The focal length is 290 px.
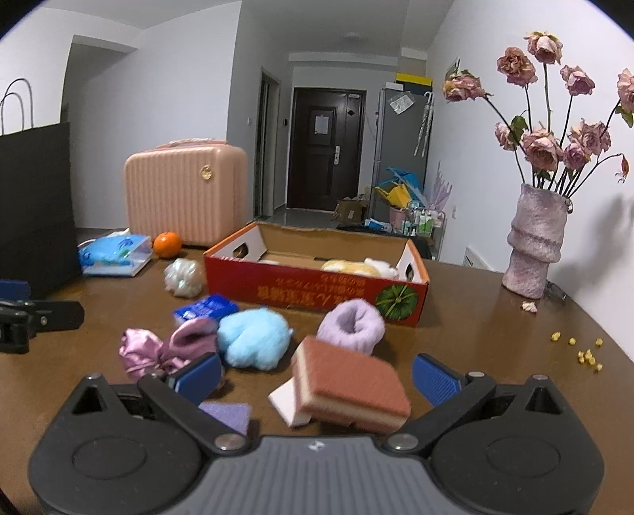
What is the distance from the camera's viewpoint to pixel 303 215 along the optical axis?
14.778ft

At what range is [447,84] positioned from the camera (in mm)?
367

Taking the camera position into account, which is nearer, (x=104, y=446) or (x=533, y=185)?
(x=104, y=446)

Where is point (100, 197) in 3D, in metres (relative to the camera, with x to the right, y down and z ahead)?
(-2.825, -1.149, 2.950)

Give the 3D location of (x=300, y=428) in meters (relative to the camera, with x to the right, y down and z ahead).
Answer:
(-0.015, 0.127, 0.241)

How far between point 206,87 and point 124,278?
2.771m

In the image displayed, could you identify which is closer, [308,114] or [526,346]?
[526,346]

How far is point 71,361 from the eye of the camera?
26.3 centimetres

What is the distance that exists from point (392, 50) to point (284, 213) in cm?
304.8

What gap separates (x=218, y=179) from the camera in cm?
56.6

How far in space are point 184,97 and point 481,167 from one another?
2.803 m

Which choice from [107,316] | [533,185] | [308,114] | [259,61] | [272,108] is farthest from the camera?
[308,114]

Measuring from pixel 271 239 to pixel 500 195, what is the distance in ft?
3.553

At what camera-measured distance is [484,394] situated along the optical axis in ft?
0.242

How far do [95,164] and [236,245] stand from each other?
3830mm

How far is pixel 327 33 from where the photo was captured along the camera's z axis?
2768 millimetres

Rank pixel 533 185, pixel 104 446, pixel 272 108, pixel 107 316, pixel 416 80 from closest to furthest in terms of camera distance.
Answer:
pixel 104 446 < pixel 107 316 < pixel 533 185 < pixel 416 80 < pixel 272 108

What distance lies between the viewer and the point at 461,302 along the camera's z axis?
0.492 meters

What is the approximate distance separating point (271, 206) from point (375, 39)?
2.812 metres

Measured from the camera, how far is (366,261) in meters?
0.512

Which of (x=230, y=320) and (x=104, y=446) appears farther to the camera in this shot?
(x=230, y=320)

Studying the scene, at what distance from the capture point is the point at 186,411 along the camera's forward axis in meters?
0.066

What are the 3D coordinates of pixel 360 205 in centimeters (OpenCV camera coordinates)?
(62.7, -118.4, 422.0)
